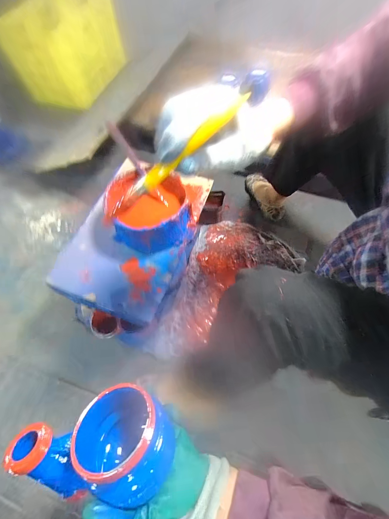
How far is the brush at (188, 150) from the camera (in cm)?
21.8
